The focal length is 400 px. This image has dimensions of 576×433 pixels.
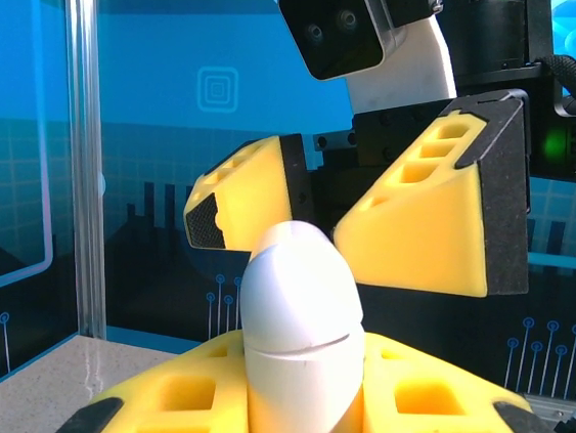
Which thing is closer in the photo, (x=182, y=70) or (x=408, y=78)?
(x=408, y=78)

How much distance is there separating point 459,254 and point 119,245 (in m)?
0.795

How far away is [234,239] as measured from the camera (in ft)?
0.544

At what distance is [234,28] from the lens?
2.187ft

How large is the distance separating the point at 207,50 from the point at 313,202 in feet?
1.904

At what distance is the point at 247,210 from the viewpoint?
0.170 meters

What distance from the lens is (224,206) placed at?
0.162m

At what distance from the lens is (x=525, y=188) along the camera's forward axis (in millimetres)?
115

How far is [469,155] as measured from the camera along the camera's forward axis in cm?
9.9

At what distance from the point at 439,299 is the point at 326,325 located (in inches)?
25.70

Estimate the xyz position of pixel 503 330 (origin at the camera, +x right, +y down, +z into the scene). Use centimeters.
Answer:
(35.7, 18.8, 64.4)

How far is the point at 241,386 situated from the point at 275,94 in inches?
25.42

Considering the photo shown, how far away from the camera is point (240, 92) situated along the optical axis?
685mm

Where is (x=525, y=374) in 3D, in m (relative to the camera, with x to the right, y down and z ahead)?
(0.395, 0.262, 0.647)

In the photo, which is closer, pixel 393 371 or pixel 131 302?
pixel 393 371

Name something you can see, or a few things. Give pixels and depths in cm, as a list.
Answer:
- case [301,318]: 7.0 cm

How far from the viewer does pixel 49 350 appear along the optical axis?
727 millimetres

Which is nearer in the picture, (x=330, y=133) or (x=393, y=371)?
(x=393, y=371)
